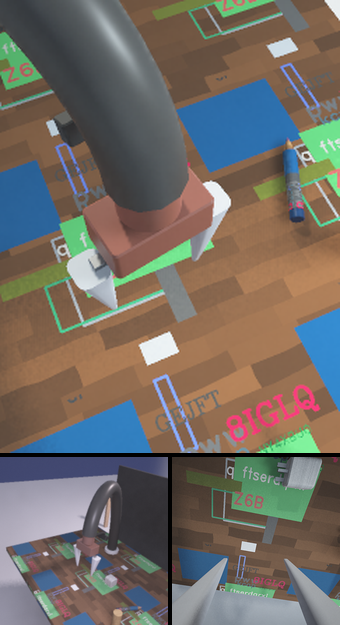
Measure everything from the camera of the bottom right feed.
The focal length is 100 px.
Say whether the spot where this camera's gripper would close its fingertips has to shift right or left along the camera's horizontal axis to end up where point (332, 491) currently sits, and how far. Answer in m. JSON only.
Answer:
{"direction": "right", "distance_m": 0.157}

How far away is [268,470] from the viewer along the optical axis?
19.9 centimetres

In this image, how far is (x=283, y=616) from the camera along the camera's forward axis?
1457mm

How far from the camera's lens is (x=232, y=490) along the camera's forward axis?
215 mm

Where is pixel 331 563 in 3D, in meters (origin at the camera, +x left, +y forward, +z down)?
(-0.211, 0.289, 0.063)

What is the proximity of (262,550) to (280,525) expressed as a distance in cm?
7.9

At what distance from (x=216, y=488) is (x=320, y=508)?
0.227m

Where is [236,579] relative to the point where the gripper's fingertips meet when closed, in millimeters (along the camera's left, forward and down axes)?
(62, 157, 91)

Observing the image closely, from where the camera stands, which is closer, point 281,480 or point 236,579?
point 281,480

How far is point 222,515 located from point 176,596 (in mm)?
1624

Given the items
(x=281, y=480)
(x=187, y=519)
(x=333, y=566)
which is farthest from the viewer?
(x=333, y=566)

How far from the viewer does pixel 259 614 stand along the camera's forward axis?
144.9cm

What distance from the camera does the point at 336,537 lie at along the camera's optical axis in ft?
0.838

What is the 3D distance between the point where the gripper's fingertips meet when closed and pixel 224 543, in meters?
0.134

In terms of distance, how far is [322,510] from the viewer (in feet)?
0.749

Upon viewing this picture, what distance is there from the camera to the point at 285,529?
250mm

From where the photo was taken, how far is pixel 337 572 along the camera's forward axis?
11.86 inches

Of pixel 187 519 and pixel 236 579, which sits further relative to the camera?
pixel 236 579

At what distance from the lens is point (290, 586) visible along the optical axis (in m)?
0.331

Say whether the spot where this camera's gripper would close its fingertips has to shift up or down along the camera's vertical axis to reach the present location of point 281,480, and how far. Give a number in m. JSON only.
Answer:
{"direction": "up", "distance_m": 0.142}

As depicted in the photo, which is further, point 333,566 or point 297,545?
point 333,566

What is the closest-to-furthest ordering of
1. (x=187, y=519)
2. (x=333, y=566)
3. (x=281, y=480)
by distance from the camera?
(x=281, y=480) < (x=187, y=519) < (x=333, y=566)

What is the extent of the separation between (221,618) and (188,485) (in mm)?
1826

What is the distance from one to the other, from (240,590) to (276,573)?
0.445 feet

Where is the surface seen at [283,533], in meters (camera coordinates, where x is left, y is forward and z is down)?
(-0.066, 0.254, -0.019)

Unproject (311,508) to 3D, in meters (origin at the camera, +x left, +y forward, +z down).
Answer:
(-0.122, 0.227, -0.071)

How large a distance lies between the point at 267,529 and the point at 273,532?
17 mm
